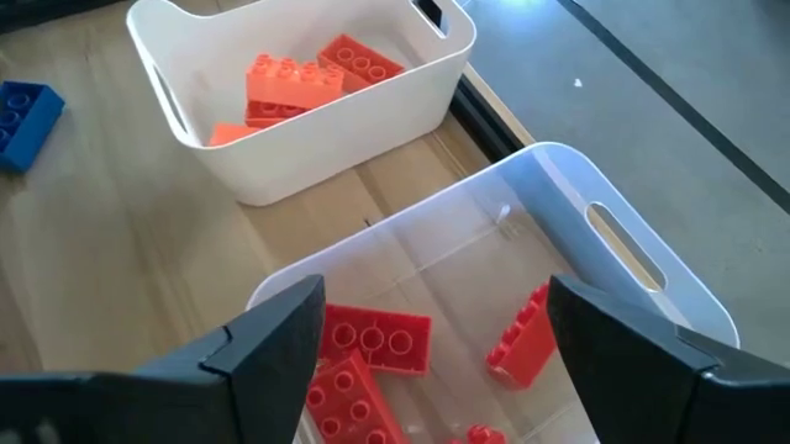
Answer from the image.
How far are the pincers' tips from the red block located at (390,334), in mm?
127 mm.

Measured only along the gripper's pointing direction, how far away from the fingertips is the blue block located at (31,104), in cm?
21 cm.

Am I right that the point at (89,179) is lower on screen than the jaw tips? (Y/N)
N.

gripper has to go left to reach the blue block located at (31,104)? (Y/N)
Y.

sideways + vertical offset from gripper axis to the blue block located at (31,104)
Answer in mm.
282 mm left, 36 mm up.

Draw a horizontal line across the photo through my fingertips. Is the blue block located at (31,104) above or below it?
Above.

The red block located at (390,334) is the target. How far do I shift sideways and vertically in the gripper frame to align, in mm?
17 mm left, 83 mm down.

